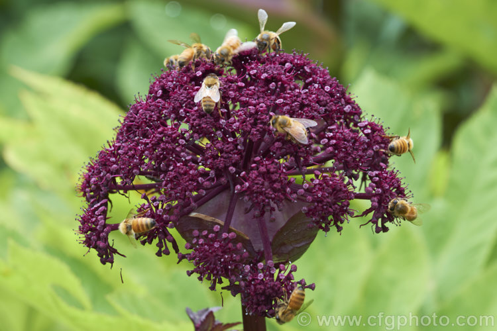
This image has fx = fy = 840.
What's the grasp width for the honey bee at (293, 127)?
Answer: About 0.7 centimetres.
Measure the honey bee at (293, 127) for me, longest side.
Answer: About 1.2 centimetres.
